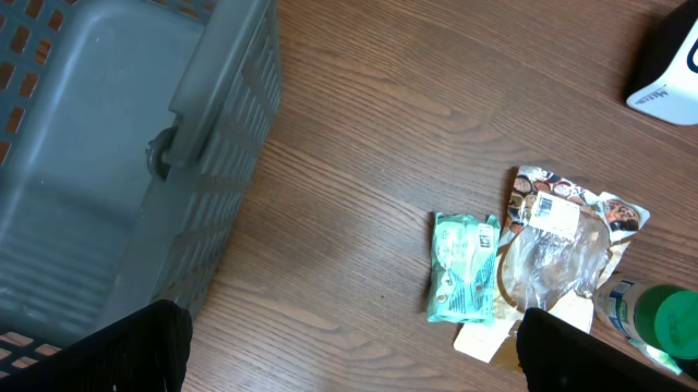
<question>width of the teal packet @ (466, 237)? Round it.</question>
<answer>Best guess: 0.07 metres.</answer>
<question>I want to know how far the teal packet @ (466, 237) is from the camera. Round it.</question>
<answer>Around 0.39 metres.</answer>
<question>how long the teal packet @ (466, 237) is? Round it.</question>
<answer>close to 0.12 metres</answer>
